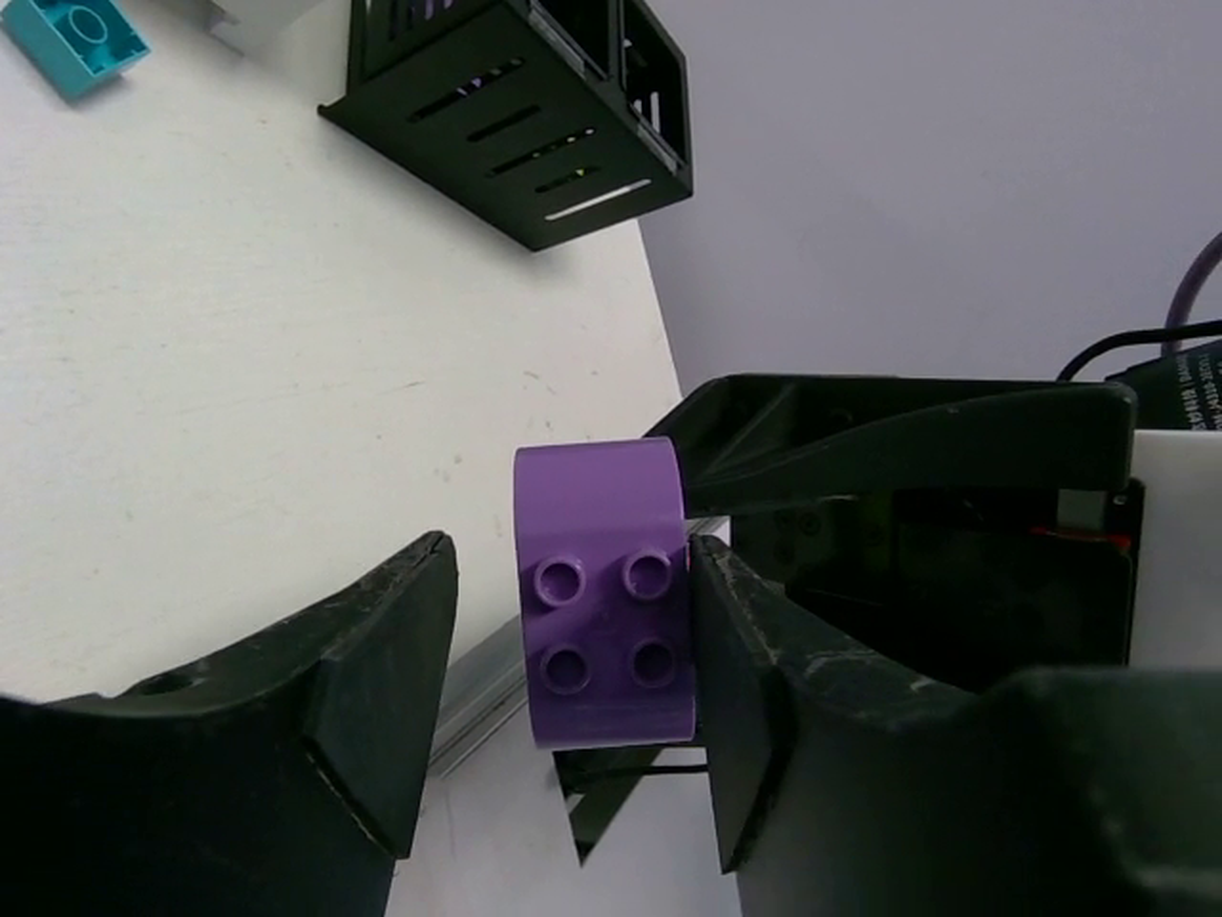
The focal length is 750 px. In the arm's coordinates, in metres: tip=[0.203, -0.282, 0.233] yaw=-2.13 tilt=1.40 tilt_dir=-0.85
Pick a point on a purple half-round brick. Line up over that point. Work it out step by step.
Purple half-round brick: pixel (600, 591)
Going straight down, the gripper lands at: (40, 625)
Offset right in the image ≈ -0.001 m
Offset up in the image ≈ -0.009 m, ignoring height (the point only appears above the landing spot because of the viewpoint)
Image right, in the arm's axes = (cos(yaw), sin(yaw)) = (cos(-2.13), sin(-2.13)) = (-0.531, -0.848)
Image up, in the arm's axes = (-sin(yaw), cos(yaw)) = (0.848, -0.531)
Move = offset right × image right + offset up × image up = -0.001 × (-0.531, -0.848) + (-0.009) × (0.848, -0.531) = (-0.007, 0.006) m
Goal = tip + move = (0.203, -0.282) + (-0.007, 0.006) = (0.196, -0.276) m
Distance to move = √((-0.007)² + 0.006²) = 0.009 m
Lined up to begin with (within 0.02 m)? 0.009 < 0.02, so yes
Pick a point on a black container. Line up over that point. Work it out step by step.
Black container: pixel (516, 115)
Going straight down, the gripper lands at: (40, 625)
Offset right in the image ≈ 0.122 m
Offset up in the image ≈ 0.279 m
Image right, in the arm's axes = (cos(yaw), sin(yaw)) = (cos(-2.13), sin(-2.13)) = (-0.531, -0.848)
Image up, in the arm's axes = (-sin(yaw), cos(yaw)) = (0.848, -0.531)
Move = offset right × image right + offset up × image up = 0.122 × (-0.531, -0.848) + 0.279 × (0.848, -0.531) = (0.172, -0.252) m
Goal = tip + move = (0.203, -0.282) + (0.172, -0.252) = (0.375, -0.534) m
Distance to move = √(0.172² + (-0.252)²) = 0.305 m
Lined up to begin with (within 0.02 m)? 0.305 ≥ 0.02, so no
